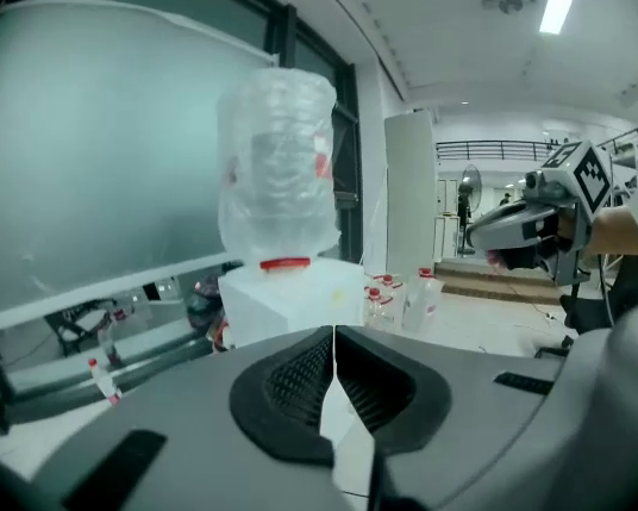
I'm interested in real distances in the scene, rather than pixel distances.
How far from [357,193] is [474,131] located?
6650mm

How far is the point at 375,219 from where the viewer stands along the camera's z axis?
1.575m

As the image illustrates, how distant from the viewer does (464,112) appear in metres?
4.028

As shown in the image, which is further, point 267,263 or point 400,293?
point 400,293

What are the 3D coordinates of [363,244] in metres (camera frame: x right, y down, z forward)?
(0.432, -0.102, 1.702)

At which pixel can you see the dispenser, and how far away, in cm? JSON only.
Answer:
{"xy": [292, 297], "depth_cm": 32.2}

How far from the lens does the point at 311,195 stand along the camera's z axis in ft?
1.167

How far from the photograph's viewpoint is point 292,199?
339 mm

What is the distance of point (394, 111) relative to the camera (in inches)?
63.08

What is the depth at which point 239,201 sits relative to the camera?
33.0 cm

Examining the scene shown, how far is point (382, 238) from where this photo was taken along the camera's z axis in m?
1.584

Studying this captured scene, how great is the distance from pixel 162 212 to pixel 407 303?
162.0 cm

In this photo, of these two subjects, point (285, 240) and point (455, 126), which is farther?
point (455, 126)

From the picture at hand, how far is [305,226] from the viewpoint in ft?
1.210

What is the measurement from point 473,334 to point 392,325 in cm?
78.3

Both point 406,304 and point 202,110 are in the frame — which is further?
point 406,304

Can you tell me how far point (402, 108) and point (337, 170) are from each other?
1682 millimetres

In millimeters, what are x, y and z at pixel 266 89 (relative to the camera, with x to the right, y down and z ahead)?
(-106, -314, 258)
